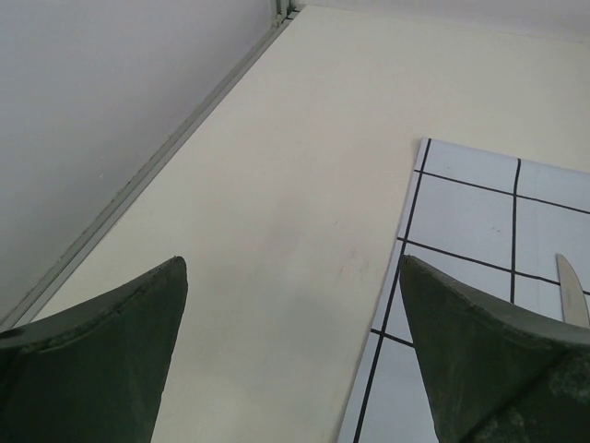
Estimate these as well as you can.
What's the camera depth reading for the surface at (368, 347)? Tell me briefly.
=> The surface at (368, 347) lies at roughly 243 millimeters from the camera.
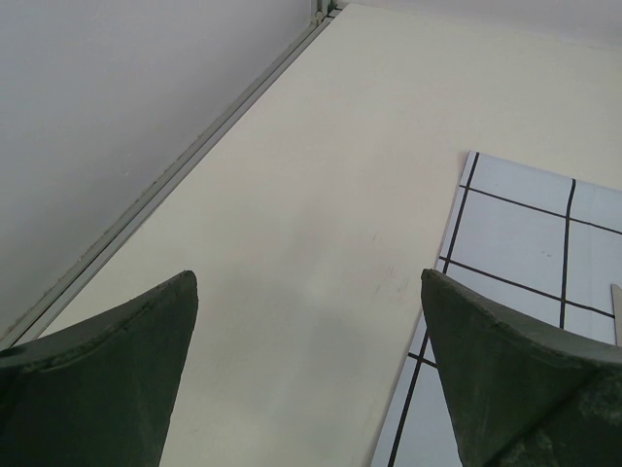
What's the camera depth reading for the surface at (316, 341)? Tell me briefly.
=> The surface at (316, 341) lies at roughly 254 millimeters from the camera.
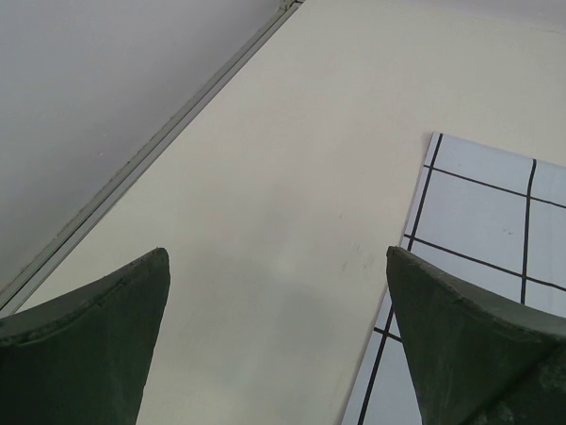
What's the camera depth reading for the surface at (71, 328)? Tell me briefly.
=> The surface at (71, 328) lies at roughly 80 millimeters from the camera.
